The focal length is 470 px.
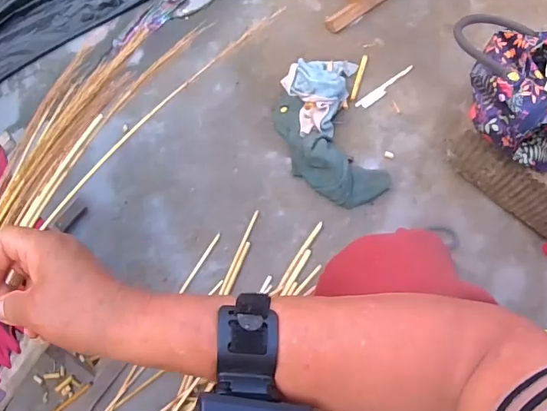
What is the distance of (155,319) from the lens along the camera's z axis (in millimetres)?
264

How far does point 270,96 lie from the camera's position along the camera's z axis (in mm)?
898

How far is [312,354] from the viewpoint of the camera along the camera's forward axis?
0.876 feet

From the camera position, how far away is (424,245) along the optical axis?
1.260 feet

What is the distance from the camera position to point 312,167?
2.684ft

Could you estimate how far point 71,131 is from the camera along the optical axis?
53.4cm

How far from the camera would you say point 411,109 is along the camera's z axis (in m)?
0.882

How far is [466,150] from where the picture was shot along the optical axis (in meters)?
0.714

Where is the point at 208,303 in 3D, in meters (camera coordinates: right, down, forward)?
(-0.042, 0.057, 0.282)

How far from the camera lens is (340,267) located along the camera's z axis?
1.251 ft

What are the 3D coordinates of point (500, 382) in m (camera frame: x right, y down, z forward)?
(0.121, 0.102, 0.229)

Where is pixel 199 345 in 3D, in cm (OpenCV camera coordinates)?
(-4.7, 7.8, 26.3)
